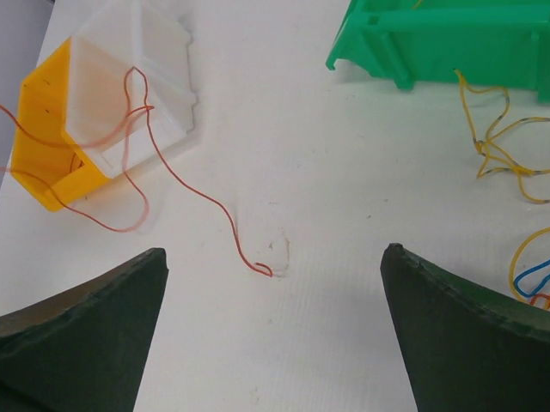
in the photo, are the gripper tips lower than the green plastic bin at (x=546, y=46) Yes.
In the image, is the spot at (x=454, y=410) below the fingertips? Yes.
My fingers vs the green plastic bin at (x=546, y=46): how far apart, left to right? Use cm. It comes to 13.1 centimeters right.
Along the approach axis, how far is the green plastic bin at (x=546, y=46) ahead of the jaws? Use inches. It's 3.4 inches.
